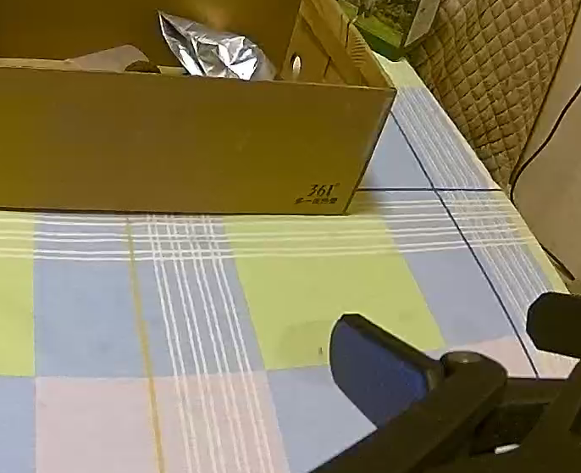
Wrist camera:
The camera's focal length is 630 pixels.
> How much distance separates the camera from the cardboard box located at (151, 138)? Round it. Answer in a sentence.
I'd estimate 0.42 meters.
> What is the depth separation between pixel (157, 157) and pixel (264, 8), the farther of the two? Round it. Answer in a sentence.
The gap is 0.17 meters.
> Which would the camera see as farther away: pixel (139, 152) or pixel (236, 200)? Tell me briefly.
Probably pixel (236, 200).
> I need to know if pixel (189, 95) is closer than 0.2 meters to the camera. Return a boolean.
false
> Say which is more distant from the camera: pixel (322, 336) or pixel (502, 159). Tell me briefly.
Probably pixel (502, 159).
